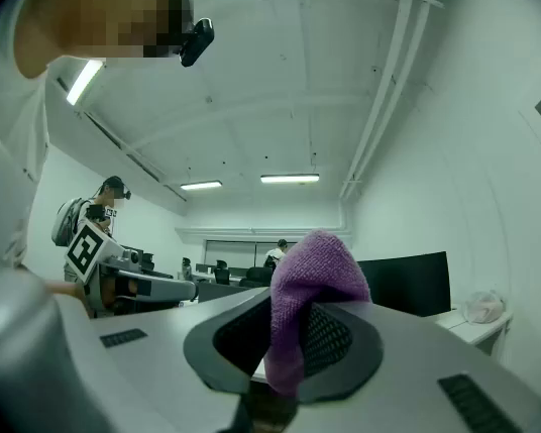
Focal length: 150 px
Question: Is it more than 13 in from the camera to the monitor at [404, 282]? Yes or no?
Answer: Yes.

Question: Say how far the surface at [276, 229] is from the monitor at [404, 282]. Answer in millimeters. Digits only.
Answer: 3347

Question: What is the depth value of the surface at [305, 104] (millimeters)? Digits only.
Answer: 1922

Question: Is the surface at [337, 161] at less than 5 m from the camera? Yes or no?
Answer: Yes.

